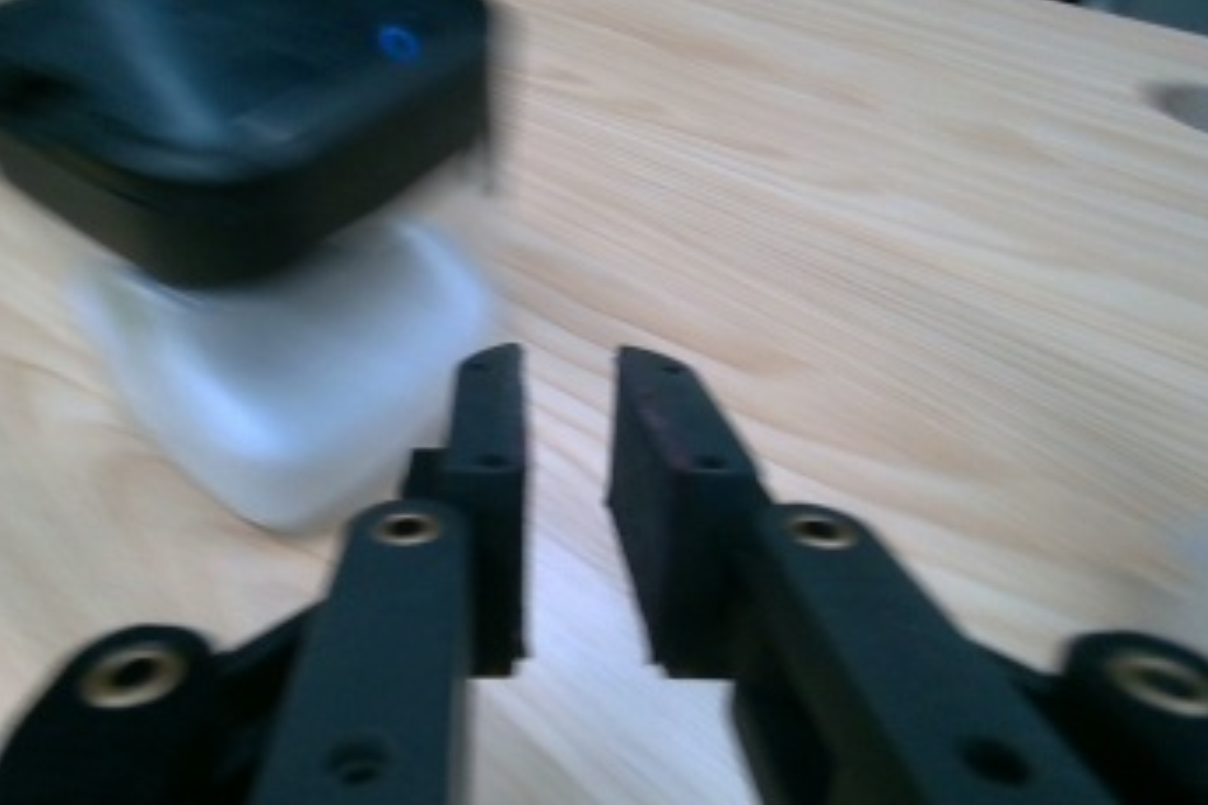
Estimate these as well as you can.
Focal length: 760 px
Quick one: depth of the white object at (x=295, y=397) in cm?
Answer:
13.9
